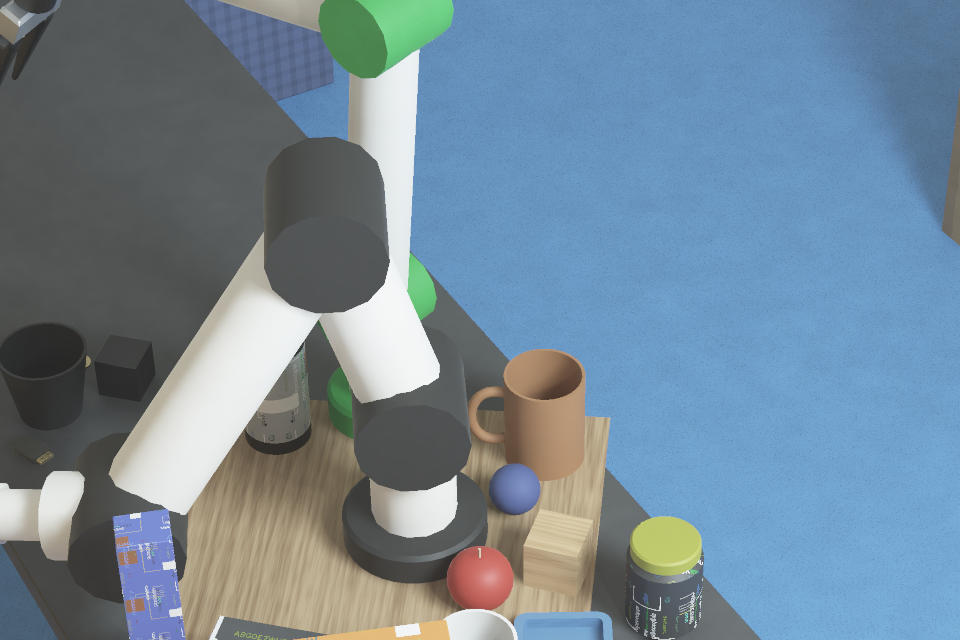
range to the cup @ (45, 373) ... 2.48m
depth at the ball @ (514, 489) ... 2.30m
Distance (the spot at (651, 64), the cube @ (125, 368)) ... 1.97m
depth to the cube @ (125, 368) ... 2.45m
the spot at (651, 64) vs the spot at (66, 119) nearer ... the spot at (66, 119)
measured depth of the spot at (420, 371) ... 2.16m
point-to-point distance the ball @ (514, 489)–the cup @ (45, 373) ... 0.51m
the spot at (112, 393) depth from viewpoint ... 2.48m
